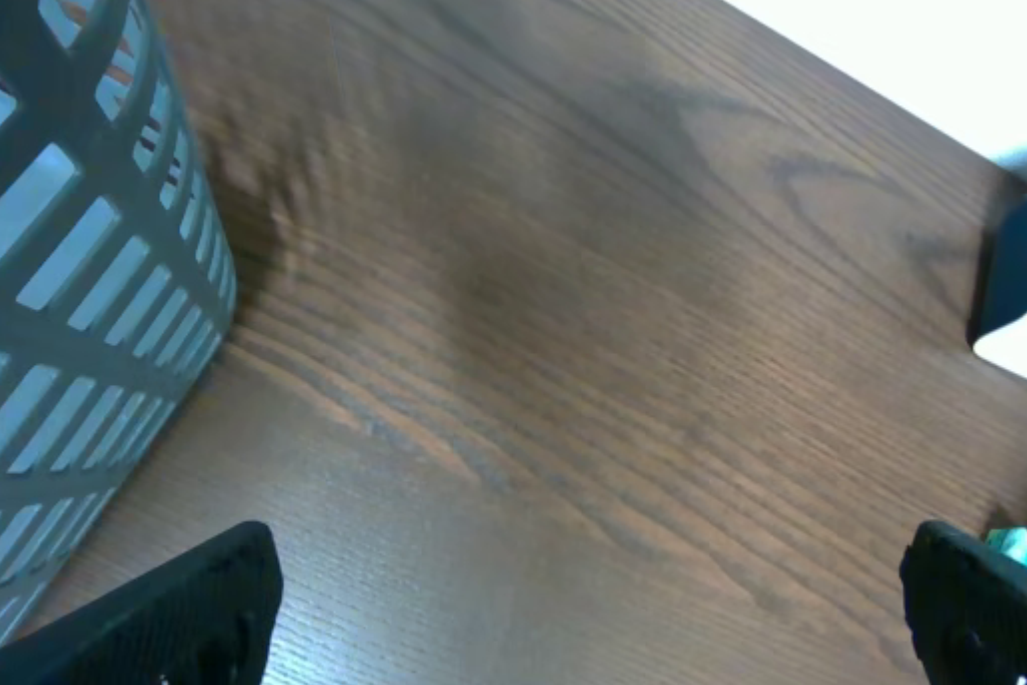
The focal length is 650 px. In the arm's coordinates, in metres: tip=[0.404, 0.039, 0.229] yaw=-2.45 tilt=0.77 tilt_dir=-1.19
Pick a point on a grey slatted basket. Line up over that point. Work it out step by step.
Grey slatted basket: pixel (86, 252)
Spot straight below the gripper: (442, 522)
Offset right in the picture ≈ -0.117 m
Offset up in the picture ≈ 0.077 m
Picture right, in the arm's axes = (cos(yaw), sin(yaw)) = (cos(-2.45), sin(-2.45)) = (-0.770, -0.638)
Picture up, in the arm's axes = (-sin(yaw), cos(yaw)) = (0.638, -0.770)
Move = offset right × picture right + offset up × picture up = -0.117 × (-0.770, -0.638) + 0.077 × (0.638, -0.770) = (0.139, 0.015) m
Goal = tip + move = (0.404, 0.039) + (0.139, 0.015) = (0.543, 0.054) m
Distance to move = √(0.139² + 0.015²) = 0.140 m
Lined up already (within 0.02 m)? 0.140 ≥ 0.02, so no
